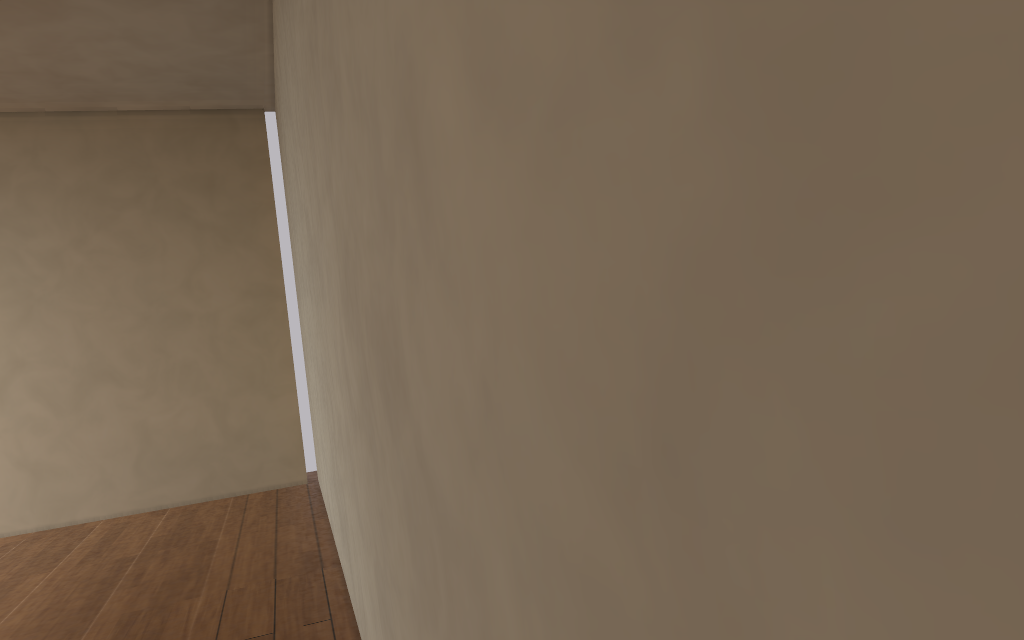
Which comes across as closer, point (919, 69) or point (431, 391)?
point (919, 69)

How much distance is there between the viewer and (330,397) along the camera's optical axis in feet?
10.806

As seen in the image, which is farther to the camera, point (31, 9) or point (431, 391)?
point (31, 9)

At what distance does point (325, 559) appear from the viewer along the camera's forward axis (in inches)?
167.89

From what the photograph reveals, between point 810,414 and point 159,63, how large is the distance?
6072 mm

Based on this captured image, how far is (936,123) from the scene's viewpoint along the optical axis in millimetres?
208

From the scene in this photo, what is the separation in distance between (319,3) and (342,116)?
0.423m

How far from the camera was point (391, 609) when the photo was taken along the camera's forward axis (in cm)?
178.8

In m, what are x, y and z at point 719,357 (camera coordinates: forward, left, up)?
(0.325, -0.096, -0.017)

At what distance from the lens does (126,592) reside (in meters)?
4.078

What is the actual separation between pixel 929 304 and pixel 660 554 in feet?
0.767

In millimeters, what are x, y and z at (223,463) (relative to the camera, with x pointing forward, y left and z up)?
(6357, 2623, -1305)

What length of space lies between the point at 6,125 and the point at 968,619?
24.318ft

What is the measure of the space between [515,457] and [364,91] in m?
0.862

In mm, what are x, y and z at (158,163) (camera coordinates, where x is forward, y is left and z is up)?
(6268, 3169, 1403)

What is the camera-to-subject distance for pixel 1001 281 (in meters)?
0.195

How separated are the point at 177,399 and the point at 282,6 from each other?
4.027 m

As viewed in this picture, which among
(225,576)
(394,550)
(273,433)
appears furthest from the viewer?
(273,433)

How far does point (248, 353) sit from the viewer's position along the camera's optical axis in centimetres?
645.4

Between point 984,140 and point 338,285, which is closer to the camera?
point 984,140

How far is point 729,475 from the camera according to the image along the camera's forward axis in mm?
328

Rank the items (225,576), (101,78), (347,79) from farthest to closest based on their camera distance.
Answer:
(101,78) → (225,576) → (347,79)

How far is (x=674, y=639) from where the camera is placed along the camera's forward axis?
396 mm
